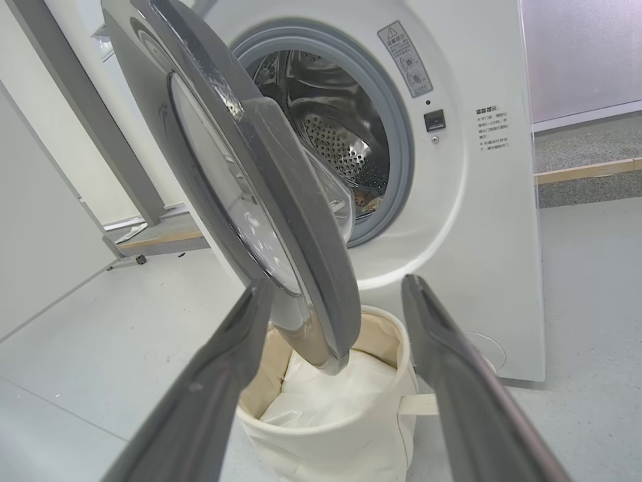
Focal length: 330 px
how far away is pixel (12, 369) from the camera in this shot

143.5 centimetres

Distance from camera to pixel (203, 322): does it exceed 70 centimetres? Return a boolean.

True

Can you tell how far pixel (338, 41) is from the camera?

38.3 centimetres

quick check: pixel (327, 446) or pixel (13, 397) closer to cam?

Pixel (327, 446)

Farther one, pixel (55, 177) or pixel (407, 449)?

Pixel (55, 177)

